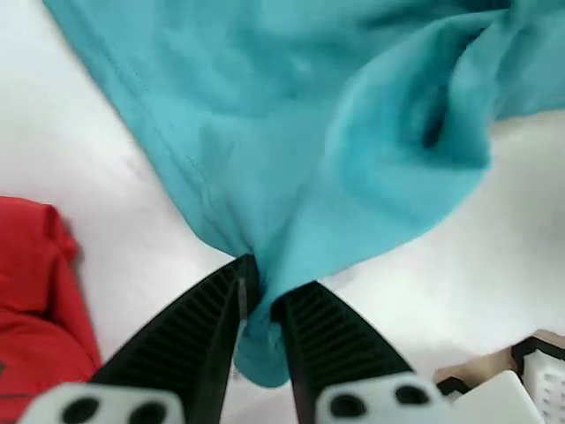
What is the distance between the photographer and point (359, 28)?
20.0 cm

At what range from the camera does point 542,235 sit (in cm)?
22.2

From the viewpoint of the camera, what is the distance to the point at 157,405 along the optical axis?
0.070 meters

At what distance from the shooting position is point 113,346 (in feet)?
0.924

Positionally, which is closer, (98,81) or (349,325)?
(349,325)

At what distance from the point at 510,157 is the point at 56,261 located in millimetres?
261

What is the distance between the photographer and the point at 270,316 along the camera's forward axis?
0.131 metres

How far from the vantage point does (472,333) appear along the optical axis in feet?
0.800

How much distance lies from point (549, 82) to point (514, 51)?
1.04 inches

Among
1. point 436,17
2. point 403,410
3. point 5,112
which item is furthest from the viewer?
point 5,112

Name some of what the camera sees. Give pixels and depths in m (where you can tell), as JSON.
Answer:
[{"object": "teal shirt", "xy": [335, 141]}, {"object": "red shirt", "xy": [35, 292], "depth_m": 0.238}]

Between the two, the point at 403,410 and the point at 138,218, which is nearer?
the point at 403,410

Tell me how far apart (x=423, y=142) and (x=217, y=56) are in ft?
0.385

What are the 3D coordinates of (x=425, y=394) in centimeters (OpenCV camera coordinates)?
(2.7, 3.4, 7.4)

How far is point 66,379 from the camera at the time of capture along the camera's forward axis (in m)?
0.260

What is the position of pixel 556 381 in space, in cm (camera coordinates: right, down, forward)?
(15.9, 9.8, 23.0)

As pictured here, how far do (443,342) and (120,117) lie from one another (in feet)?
0.779

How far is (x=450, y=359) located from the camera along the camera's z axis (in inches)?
9.89
